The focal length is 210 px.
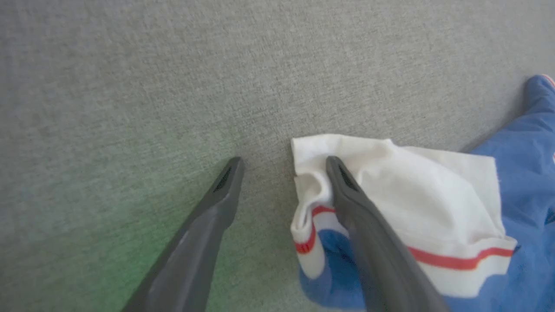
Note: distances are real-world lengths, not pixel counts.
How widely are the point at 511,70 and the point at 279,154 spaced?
17.2 centimetres

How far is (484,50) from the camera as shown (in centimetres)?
12.6

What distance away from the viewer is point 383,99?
11.2 cm

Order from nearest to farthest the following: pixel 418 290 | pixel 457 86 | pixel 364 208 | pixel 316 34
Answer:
pixel 418 290
pixel 364 208
pixel 316 34
pixel 457 86

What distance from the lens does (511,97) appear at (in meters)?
0.137

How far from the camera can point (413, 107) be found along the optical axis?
4.60 inches

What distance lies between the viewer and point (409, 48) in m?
0.111

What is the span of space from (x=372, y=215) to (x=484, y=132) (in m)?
0.125

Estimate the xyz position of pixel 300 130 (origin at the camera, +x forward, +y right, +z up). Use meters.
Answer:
(0.102, 0.011, 0.009)

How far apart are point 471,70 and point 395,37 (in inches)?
2.33

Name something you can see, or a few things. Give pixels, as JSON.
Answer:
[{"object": "bunched sleeve", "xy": [412, 195]}]

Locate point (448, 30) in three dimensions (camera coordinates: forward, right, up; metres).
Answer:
(0.116, 0.098, 0.067)

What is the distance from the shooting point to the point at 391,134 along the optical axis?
11.5 centimetres

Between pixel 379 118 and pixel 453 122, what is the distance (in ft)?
0.176

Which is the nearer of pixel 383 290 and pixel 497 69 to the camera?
pixel 383 290

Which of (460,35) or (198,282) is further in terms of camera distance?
(460,35)

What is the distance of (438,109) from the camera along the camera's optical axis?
12.1 cm

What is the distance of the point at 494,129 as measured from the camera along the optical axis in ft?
0.444
